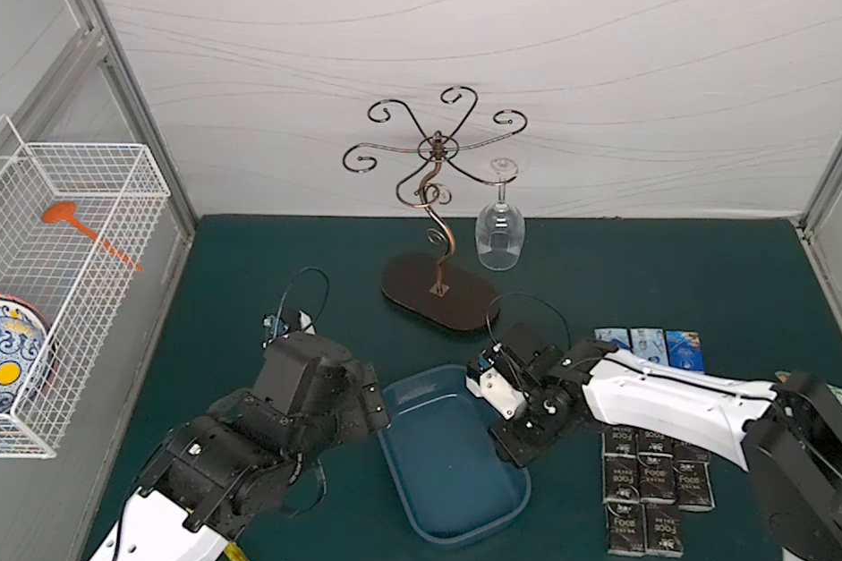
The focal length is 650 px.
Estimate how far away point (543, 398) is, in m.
0.675
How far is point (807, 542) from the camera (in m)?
0.510
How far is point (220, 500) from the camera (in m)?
0.455
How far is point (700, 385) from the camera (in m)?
0.576
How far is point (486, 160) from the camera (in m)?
0.839
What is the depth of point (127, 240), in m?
0.730
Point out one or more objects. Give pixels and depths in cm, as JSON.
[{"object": "black Face pack in box", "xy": [625, 529], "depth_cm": 85.3}, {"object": "orange plastic spoon", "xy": [64, 211], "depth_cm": 79.6}, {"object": "metal scroll cup stand", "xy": [421, 287], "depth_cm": 110.6}]
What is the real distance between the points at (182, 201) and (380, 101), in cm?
49.4
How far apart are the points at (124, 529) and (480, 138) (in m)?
0.628
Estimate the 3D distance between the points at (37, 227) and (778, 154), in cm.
114.6
